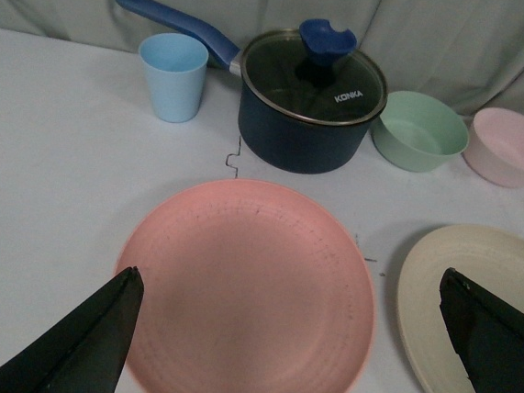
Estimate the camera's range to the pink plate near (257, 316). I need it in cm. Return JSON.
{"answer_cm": 32}
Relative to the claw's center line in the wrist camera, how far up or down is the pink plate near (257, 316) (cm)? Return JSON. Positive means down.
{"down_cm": 19}
